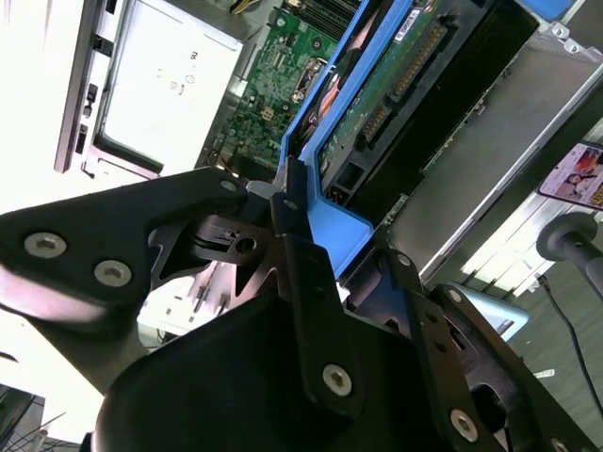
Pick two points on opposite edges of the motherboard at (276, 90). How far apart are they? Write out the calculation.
Real size: about 15.8 cm
Edge pixels: (245, 155), (308, 25)
Size in pixels = sqrt((308 - 245)^2 + (155 - 25)^2) = 144 px
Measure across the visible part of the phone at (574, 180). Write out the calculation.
Real size: about 8.2 cm
Edge pixels: (569, 202), (585, 142)
Size in pixels = sqrt((585 - 569)^2 + (202 - 142)^2) = 62 px
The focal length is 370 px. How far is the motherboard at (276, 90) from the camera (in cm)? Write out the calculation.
Depth = focal length * real size / size in pixels = 370 * 15.8 / 144 = 40.6 cm
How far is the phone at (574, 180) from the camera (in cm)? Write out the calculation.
Depth = focal length * real size / size in pixels = 370 * 8.2 / 62 = 48.9 cm
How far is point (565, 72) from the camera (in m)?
0.304
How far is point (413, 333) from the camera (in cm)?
9.0
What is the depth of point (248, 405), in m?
0.060
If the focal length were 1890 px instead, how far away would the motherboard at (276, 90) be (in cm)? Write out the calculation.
Depth = focal length * real size / size in pixels = 1890 * 15.8 / 144 = 207.4 cm
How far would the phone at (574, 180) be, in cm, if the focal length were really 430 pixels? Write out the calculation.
Depth = focal length * real size / size in pixels = 430 * 8.2 / 62 = 56.9 cm
